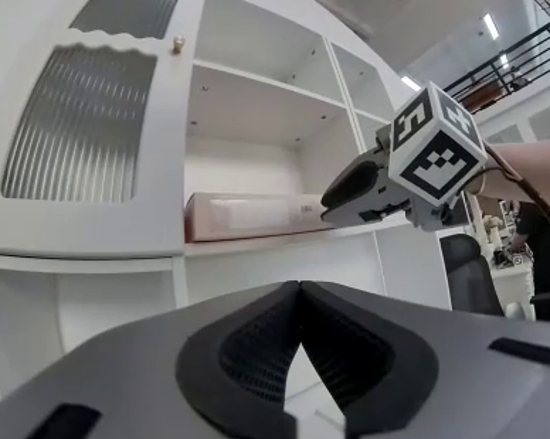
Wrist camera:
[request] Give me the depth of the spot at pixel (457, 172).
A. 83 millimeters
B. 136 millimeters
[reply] B. 136 millimeters
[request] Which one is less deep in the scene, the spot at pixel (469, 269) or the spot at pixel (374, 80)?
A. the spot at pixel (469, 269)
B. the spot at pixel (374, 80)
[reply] B. the spot at pixel (374, 80)
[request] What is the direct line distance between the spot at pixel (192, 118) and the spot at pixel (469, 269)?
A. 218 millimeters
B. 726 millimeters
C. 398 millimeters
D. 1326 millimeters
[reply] D. 1326 millimeters
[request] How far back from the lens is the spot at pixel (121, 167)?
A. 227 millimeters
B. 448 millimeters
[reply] A. 227 millimeters
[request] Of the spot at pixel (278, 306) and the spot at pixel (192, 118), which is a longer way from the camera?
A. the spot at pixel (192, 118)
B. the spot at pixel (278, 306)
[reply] A. the spot at pixel (192, 118)
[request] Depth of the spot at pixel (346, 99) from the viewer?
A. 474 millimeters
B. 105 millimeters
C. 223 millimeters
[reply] A. 474 millimeters
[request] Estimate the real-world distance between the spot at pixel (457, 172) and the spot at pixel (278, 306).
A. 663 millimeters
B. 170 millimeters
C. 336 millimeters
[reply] B. 170 millimeters
